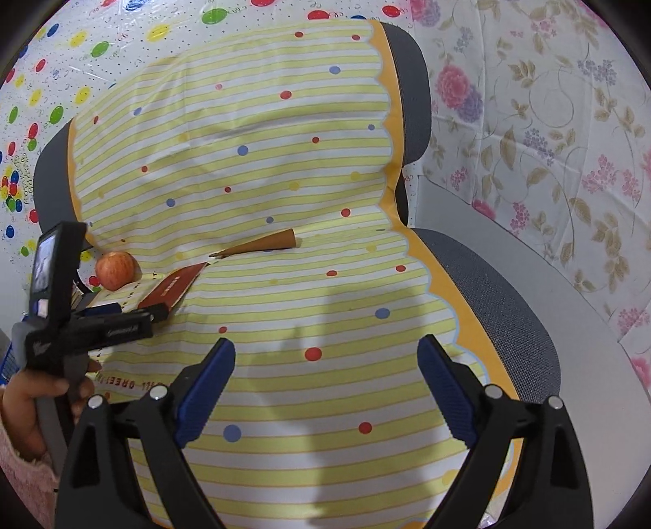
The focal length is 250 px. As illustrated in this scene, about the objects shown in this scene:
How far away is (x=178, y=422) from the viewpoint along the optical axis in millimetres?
60

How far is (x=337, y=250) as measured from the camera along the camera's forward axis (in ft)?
1.117

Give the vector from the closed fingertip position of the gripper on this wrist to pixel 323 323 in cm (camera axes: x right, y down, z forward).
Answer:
(-0.2, 1.1, 11.2)

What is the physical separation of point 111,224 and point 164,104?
0.220 metres

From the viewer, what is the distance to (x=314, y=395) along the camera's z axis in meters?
0.182

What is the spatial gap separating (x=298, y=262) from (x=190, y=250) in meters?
0.198

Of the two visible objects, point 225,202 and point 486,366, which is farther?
point 225,202

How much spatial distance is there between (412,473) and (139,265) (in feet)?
1.652

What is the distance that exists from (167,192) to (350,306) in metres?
0.308

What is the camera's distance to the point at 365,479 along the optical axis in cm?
12.6

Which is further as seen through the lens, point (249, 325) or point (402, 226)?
point (402, 226)

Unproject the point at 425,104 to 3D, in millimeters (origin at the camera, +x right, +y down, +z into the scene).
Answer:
(150, -252, 287)

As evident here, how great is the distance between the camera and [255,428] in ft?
0.526

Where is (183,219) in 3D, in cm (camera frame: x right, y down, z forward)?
(-22.1, -8.6, 34.2)

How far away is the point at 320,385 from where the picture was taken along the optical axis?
0.618 feet

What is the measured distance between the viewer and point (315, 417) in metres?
0.167

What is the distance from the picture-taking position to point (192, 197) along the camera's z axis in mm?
324

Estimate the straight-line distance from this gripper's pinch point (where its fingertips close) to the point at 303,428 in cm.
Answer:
8.5

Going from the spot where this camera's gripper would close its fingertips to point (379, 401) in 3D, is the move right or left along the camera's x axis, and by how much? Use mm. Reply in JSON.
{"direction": "right", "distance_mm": 41}

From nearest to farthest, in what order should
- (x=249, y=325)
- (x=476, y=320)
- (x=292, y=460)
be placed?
(x=292, y=460), (x=476, y=320), (x=249, y=325)

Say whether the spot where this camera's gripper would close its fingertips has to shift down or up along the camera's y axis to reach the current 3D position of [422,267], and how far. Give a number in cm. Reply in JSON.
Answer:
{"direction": "up", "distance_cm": 4.5}

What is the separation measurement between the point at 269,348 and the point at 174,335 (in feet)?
0.369

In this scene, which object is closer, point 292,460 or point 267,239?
point 292,460

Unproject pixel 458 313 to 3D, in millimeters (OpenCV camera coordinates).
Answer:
(131, 38, 218)

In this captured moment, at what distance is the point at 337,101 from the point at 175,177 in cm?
25.1

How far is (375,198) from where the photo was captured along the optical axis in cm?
39.0

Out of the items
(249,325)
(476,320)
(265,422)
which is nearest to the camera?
(265,422)
